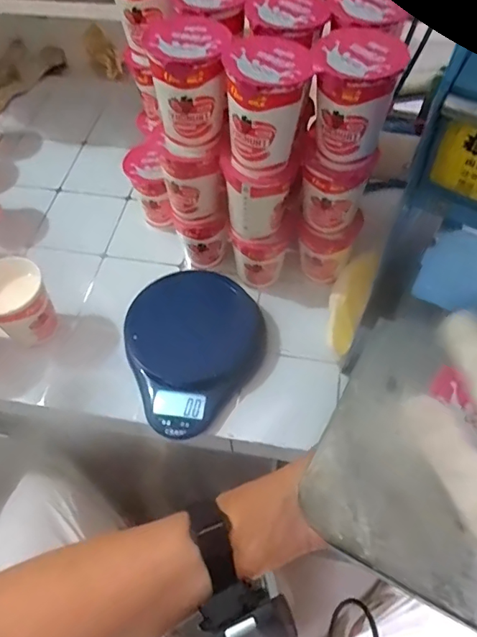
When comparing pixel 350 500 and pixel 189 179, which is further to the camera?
pixel 189 179

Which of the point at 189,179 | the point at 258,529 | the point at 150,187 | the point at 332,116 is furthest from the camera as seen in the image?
the point at 150,187

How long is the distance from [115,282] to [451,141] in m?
0.44

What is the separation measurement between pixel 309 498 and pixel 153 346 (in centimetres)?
24.2

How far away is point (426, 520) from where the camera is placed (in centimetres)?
32.1

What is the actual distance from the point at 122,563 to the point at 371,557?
6.32 inches

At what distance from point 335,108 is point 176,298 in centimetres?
24.5

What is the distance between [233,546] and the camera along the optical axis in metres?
0.34

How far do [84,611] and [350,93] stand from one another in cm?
39.7

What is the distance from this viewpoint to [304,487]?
329 mm

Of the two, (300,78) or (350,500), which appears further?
(300,78)

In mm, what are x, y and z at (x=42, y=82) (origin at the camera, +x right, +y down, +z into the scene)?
(-319, -384, 806)

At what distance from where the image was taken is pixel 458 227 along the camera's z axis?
0.59 m

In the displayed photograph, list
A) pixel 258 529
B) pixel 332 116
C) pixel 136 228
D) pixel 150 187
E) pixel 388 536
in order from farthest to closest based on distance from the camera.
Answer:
pixel 136 228
pixel 150 187
pixel 332 116
pixel 258 529
pixel 388 536

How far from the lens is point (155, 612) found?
1.073 feet

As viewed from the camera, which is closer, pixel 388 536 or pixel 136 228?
pixel 388 536

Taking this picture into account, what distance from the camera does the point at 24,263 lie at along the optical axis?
19.66 inches

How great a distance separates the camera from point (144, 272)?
625 millimetres

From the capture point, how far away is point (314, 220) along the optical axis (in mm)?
480

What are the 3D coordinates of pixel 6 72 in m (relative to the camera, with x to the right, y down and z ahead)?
(-0.380, -0.402, 0.810)

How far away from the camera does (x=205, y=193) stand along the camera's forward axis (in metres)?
0.48

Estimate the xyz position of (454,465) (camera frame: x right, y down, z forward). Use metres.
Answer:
(0.114, 0.078, 0.262)

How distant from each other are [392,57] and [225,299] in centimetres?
26.6
